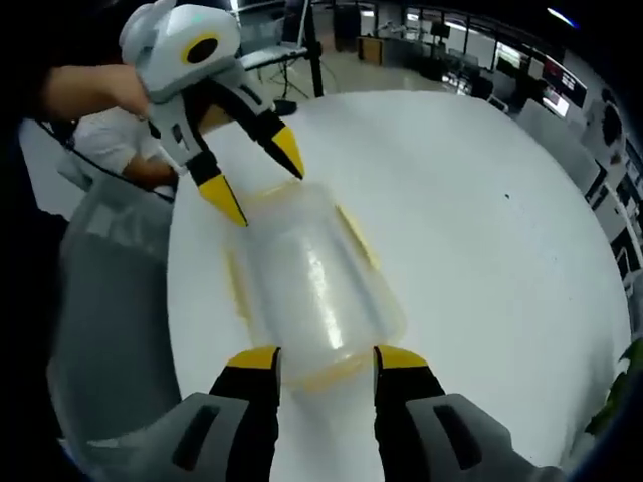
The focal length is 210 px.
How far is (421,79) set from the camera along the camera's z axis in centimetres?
275.3

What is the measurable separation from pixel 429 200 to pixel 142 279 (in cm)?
44.1

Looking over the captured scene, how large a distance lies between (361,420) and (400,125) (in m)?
0.53

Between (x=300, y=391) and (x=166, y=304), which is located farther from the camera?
(x=166, y=304)

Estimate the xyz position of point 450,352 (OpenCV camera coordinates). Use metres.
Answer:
(0.137, 0.114, 0.182)

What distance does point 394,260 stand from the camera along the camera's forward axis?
0.24 m

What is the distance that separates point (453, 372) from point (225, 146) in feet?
1.85

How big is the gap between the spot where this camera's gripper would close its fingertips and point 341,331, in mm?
86

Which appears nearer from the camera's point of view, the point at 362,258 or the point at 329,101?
the point at 362,258

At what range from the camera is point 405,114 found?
1.424 ft

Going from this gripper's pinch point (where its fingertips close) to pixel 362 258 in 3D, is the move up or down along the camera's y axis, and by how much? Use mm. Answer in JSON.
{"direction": "up", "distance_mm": 43}

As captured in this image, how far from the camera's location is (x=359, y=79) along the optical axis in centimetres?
258.5

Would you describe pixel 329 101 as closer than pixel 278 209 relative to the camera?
No

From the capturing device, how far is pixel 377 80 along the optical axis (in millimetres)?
2570

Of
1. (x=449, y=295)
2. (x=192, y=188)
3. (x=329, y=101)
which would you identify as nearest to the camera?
(x=449, y=295)

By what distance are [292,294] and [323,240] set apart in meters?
0.08

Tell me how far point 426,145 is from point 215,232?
418mm

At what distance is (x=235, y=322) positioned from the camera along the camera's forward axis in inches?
8.58

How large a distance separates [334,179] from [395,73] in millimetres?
4310

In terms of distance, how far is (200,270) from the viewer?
0.25 meters

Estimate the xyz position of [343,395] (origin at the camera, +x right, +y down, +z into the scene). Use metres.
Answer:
(0.019, 0.145, 0.174)

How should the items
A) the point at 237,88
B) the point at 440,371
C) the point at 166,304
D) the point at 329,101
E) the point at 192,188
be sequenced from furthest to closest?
1. the point at 329,101
2. the point at 192,188
3. the point at 166,304
4. the point at 440,371
5. the point at 237,88

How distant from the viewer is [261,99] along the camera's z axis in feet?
0.50

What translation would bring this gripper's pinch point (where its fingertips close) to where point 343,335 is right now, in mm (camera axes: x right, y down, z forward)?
(8, 34, 78)

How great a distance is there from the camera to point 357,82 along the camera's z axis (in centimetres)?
248.9

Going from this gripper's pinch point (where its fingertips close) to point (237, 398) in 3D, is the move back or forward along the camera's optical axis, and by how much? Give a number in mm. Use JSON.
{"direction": "back", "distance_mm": 68}

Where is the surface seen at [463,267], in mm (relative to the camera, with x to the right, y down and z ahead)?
(177, 25, 230)
